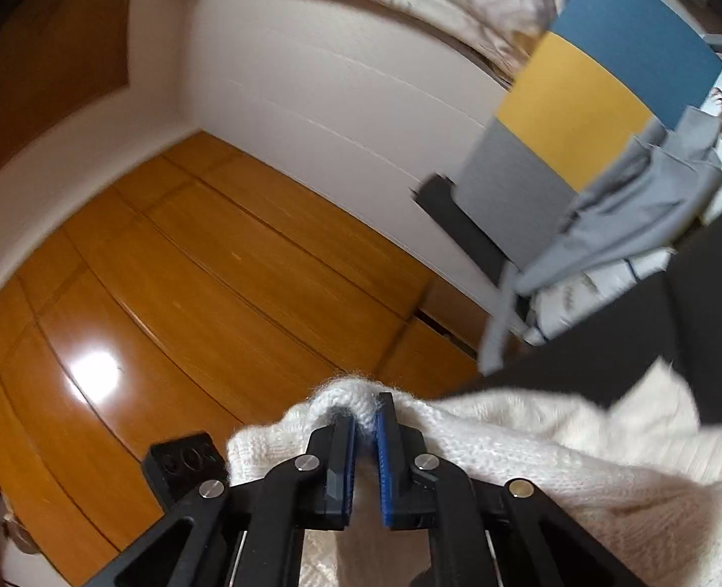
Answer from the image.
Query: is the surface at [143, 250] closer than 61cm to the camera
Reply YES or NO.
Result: NO.
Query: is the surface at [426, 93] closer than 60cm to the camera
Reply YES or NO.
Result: NO.
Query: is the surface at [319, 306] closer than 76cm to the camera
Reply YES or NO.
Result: NO.
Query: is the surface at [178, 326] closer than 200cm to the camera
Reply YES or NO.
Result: YES.
